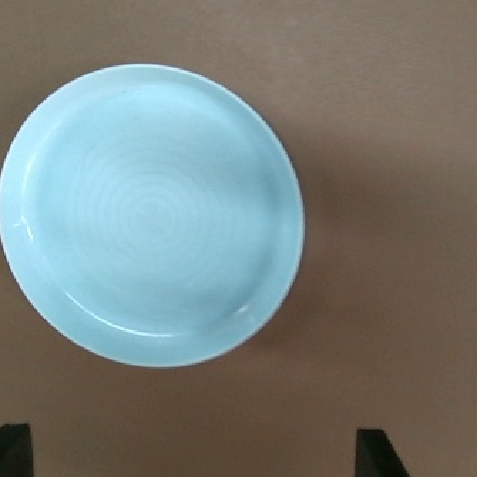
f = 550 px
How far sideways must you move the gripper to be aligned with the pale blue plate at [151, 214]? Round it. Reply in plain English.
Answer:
The side offset from the fingertips to the pale blue plate works out to 4 centimeters left.
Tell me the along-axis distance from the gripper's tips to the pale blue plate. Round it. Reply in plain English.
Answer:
Counting only the direction the gripper points, the pale blue plate is ahead of the jaw tips by 19 centimeters.
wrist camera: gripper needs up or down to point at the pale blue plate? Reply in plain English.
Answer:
From the wrist cam's viewpoint, getting the tool on the pale blue plate means going up.
